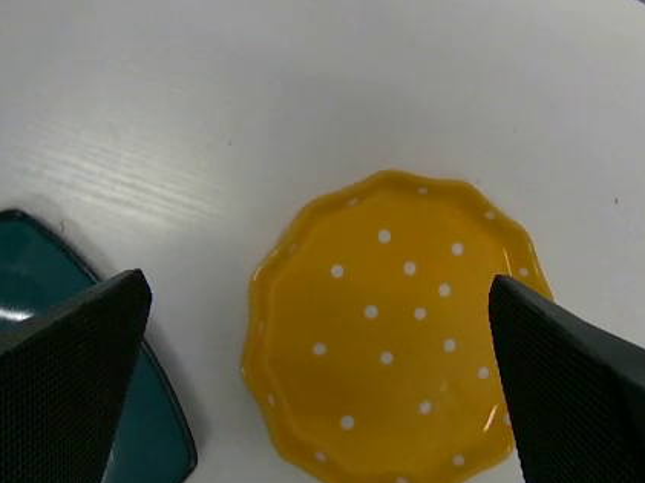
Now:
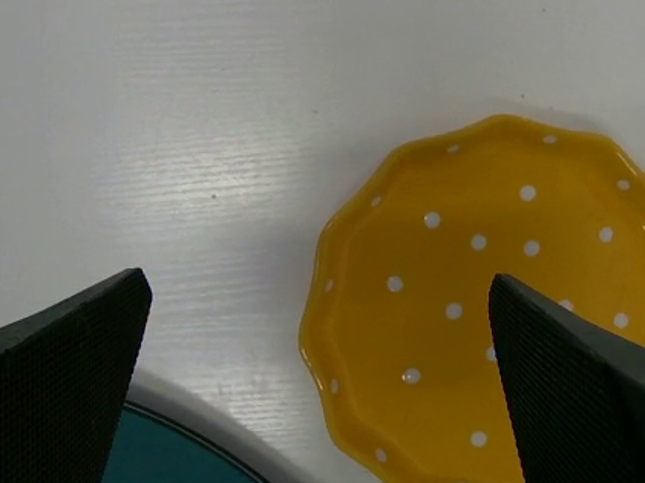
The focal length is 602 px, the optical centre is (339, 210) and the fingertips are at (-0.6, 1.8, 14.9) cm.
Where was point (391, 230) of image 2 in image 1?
[350, 231]
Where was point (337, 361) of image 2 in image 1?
[269, 309]
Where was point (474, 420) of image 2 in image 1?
[349, 406]
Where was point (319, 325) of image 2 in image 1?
[270, 276]
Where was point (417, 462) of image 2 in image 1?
[293, 419]
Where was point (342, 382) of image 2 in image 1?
[266, 328]
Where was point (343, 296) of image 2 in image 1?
[297, 262]
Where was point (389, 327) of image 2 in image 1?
[319, 302]
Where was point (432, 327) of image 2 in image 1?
[350, 318]
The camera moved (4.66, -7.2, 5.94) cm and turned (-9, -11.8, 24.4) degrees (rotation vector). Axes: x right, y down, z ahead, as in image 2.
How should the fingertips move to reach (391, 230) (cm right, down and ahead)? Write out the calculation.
Same point in image 1: (350, 231)
Lens distortion: small
Without the rotation = (350, 231) rotated by (9, 11.8, -24.4) degrees = (461, 104)
Disparity in y = 104 - 230 = -126 px
Pixels from centre = 104 - 210 = -106 px
Depth = (focal length × move down - pixels from centre × move ahead) / disparity = (602 × (-7.2) - (-106) × 5.94) / (-126) = (-4334.4 - (-629.64)) / (-126) = -3704.76 / (-126) = 29.4 cm
Right of the camera = (x - centre x) × depth / focal length = (391 - 339) × 29.4 / 602 = 2.5 cm
Down from the camera = (y - centre y) × depth / focal length = (230 - 210) × 29.4 / 602 = 1.0 cm
From the fingertips = (right, down, depth) - fingertips = (2.5, 1.0, 29.4) - (-0.6, 1.8, 14.9) = (3.1, -0.8, 14.5) cm
Is that point where the fingertips would close? no
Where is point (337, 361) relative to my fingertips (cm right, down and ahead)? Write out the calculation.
Same point in image 1: (269, 309)
Lens distortion: small
Without the rotation = (269, 309) rotated by (9, 11.8, -24.4) degrees = (417, 210)
Disparity in y = 210 - 361 = -151 px
Pixels from centre = 210 - 210 = 0 px
Depth = (focal length × move down - pixels from centre × move ahead) / disparity = (602 × (-7.2) - 0 × 5.94) / (-151) = (-4334.4 - 0) / (-151) = -4334.4 / (-151) = 28.7 cm
Right of the camera = (x - centre x) × depth / focal length = (337 - 339) × 28.7 / 602 = -0.1 cm
Down from the camera = (y - centre y) × depth / focal length = (361 - 210) × 28.7 / 602 = 7.2 cm
From the fingertips = (right, down, depth) - fingertips = (-0.1, 7.2, 28.7) - (-0.6, 1.8, 14.9) = (0.5, 5.4, 13.8) cm
Is that point where the fingertips would close? no
